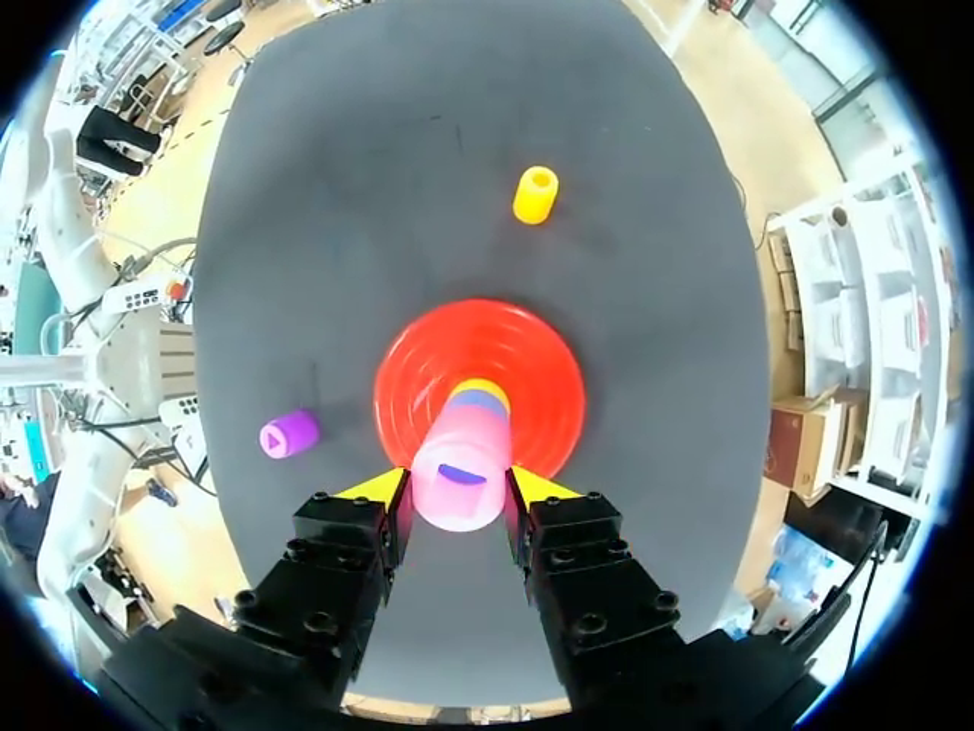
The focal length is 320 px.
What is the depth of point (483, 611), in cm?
27.3
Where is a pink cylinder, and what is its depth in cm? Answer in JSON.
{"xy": [461, 463], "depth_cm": 12.2}
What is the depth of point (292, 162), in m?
0.28
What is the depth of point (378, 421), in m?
0.26
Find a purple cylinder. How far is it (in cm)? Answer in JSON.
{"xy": [292, 433], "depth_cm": 23.5}
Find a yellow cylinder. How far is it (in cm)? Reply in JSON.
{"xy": [536, 194], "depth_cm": 21.6}
